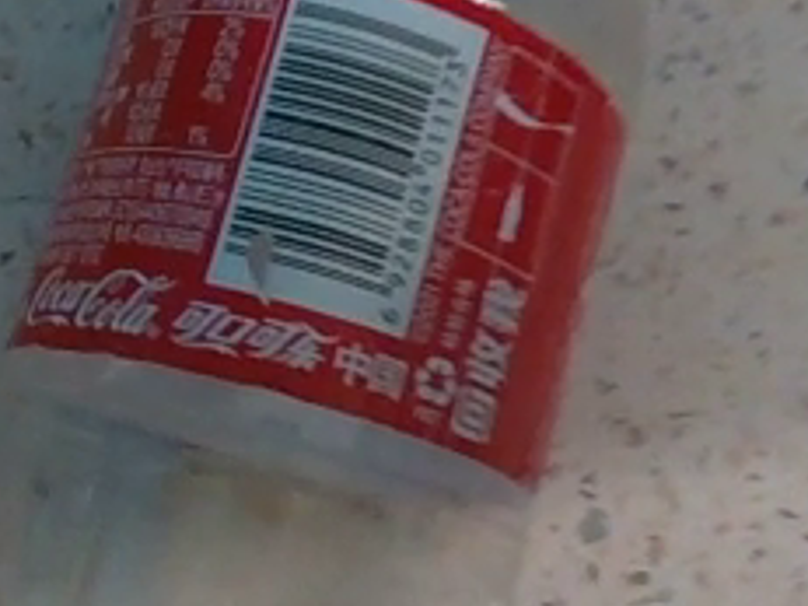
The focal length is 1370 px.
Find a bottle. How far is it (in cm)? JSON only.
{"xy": [281, 373], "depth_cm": 13.0}
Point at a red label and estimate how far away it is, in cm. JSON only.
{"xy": [337, 197], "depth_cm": 13.2}
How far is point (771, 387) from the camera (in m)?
0.20
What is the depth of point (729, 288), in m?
0.20
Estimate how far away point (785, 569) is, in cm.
19.9
